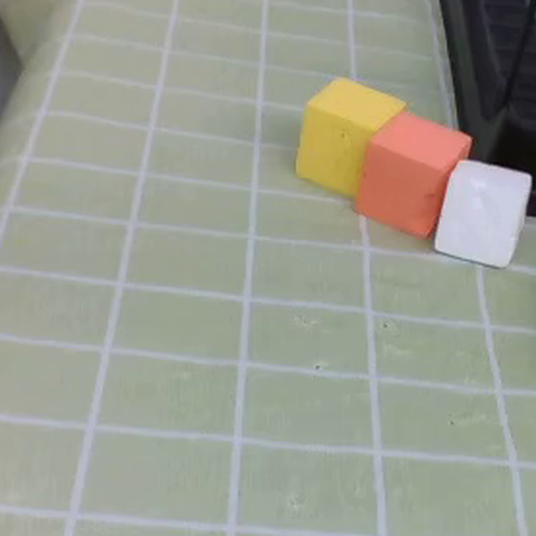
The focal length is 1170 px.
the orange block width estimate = 3.6 cm
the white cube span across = 3.3 cm
